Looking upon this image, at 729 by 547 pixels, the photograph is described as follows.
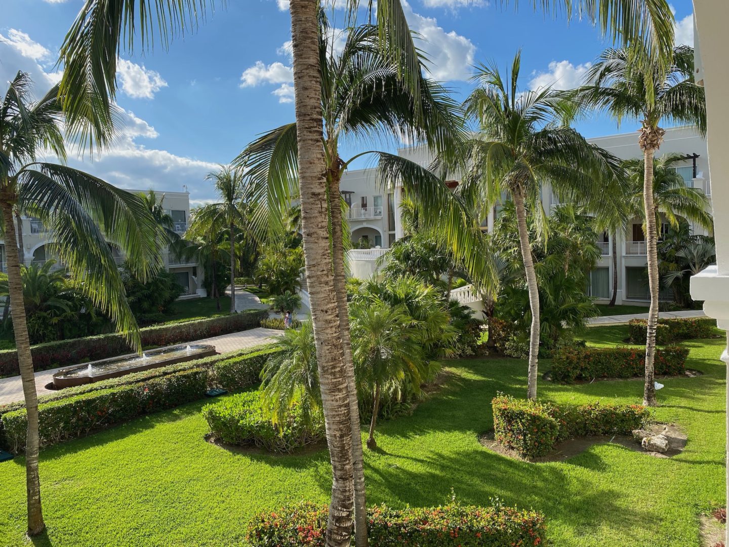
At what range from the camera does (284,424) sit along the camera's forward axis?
8875 millimetres

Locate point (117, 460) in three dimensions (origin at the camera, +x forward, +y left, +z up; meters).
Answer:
(9.11, 4.86, -3.66)

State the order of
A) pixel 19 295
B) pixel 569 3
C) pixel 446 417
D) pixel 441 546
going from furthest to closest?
pixel 446 417, pixel 19 295, pixel 441 546, pixel 569 3

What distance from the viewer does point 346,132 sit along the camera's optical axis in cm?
658

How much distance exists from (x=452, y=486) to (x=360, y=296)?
5.89 meters

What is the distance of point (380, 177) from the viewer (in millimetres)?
6699

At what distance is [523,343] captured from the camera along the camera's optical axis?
16578mm

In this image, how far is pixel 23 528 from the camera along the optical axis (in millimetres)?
6832

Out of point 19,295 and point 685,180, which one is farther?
point 685,180

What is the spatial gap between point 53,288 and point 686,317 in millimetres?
28645

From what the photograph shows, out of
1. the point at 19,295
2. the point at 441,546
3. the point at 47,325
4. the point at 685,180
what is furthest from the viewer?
the point at 685,180

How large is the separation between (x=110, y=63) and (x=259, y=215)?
2.45 meters

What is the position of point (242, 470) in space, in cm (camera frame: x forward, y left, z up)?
(852, 224, -362)

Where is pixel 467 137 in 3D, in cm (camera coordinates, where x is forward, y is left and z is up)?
(677, -150, 199)

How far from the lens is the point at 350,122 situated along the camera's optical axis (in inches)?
262

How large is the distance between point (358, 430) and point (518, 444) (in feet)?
14.7

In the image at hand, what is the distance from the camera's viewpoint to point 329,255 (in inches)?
177

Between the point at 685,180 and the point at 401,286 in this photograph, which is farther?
the point at 685,180

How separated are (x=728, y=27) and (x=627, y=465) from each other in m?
7.72

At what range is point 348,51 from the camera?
20.4 feet

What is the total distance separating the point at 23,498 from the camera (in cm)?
774

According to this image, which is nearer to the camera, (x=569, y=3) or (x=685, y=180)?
(x=569, y=3)

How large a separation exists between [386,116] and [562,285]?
1080cm
